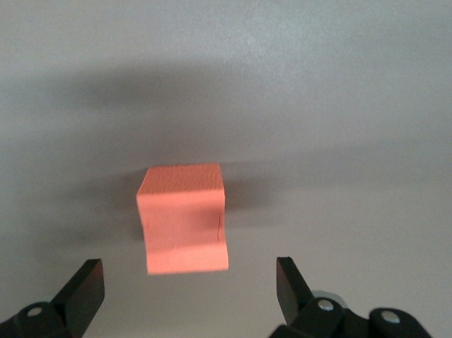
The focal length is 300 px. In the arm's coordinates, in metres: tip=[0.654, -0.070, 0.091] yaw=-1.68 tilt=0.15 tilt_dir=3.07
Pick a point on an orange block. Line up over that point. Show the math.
Orange block: pixel (184, 218)
Going straight down, the gripper lands at: (193, 223)
Error right in the image ~ -0.007 m
Error up in the image ~ 0.004 m
Image right, in the arm's axes = (cos(yaw), sin(yaw)) = (cos(-1.68), sin(-1.68)) = (-0.109, -0.994)
Image up, in the arm's axes = (-sin(yaw), cos(yaw)) = (0.994, -0.109)
Move = error right * image right + error up * image up = -0.007 * (-0.109, -0.994) + 0.004 * (0.994, -0.109) = (0.005, 0.007) m
Goal = tip + move = (0.654, -0.070) + (0.005, 0.007) = (0.659, -0.063) m
Distance to move = sqrt(0.005**2 + 0.007**2) = 0.009 m
Lined up before moving (within 0.02 m)? 0.009 < 0.02, so yes
